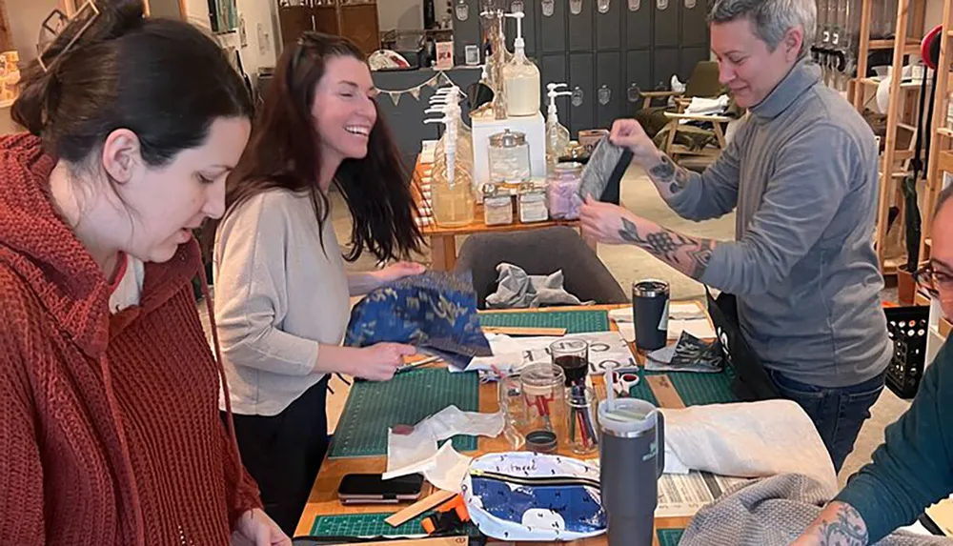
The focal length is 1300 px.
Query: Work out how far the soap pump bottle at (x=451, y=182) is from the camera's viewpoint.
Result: Roughly 390.2 centimeters.
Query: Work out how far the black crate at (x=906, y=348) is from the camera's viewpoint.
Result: Roughly 416.2 centimeters.
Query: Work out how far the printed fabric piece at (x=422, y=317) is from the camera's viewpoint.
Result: Roughly 258.4 centimeters.
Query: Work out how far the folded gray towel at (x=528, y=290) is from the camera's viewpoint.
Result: Roughly 360.6 centimeters.
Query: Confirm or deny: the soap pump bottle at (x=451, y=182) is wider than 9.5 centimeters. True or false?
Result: True.
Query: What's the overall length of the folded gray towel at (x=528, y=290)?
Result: Roughly 28.9 centimeters.
